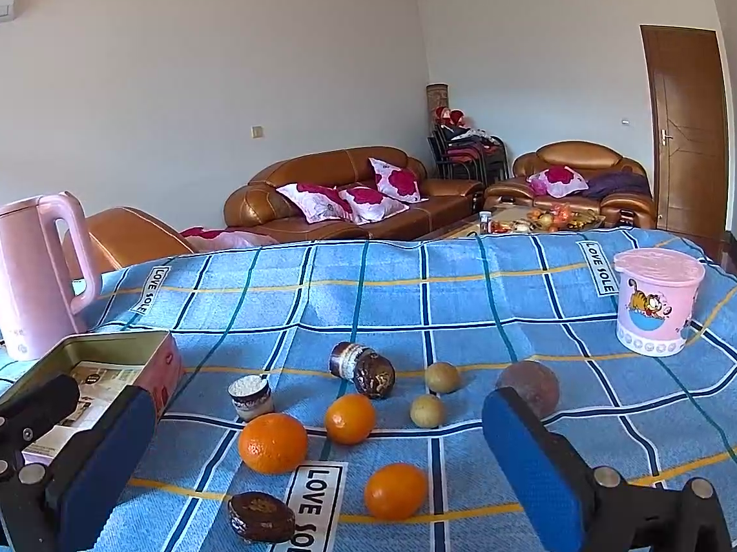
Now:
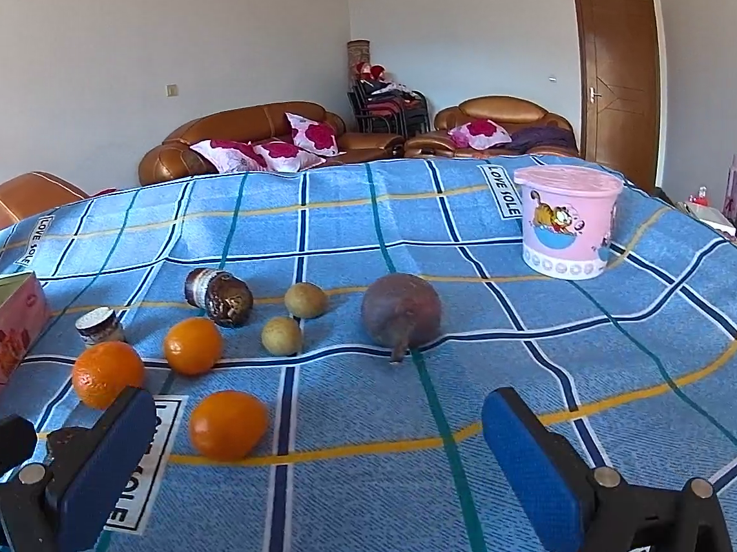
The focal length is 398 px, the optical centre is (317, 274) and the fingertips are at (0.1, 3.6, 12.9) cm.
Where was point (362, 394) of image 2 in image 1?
[498, 464]
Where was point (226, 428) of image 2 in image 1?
[400, 495]
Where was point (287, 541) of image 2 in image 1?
out of view
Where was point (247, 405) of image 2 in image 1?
[413, 476]
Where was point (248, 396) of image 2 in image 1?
[409, 467]
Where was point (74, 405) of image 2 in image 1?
[236, 468]
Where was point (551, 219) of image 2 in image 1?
[645, 304]
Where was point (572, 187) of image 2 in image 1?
[664, 277]
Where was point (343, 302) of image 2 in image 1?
[472, 379]
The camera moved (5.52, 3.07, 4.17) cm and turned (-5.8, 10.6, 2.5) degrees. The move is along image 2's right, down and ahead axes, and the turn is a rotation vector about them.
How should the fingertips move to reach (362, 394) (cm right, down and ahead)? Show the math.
Same point in image 1: (498, 464)
Lens distortion: too large to triangulate
Estimated depth: about 20.3 cm
Right of the camera: about 2.4 cm
Down from the camera: about 6.4 cm
Offset = (right, down, depth) - fingertips = (2.4, 6.4, 20.3) - (0.1, 3.6, 12.9) = (2.3, 2.8, 7.4) cm
Would the fingertips close on that exact spot? no
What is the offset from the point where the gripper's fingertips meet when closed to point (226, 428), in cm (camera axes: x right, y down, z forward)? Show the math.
Same point in image 1: (400, 495)
Lens distortion: too large to triangulate
Estimated depth: about 16.7 cm
Right of the camera: about -4.1 cm
Down from the camera: about 7.0 cm
Offset = (right, down, depth) - fingertips = (-4.1, 7.0, 16.7) - (0.1, 3.6, 12.9) = (-4.2, 3.4, 3.8) cm
Would the fingertips close on that exact spot? no
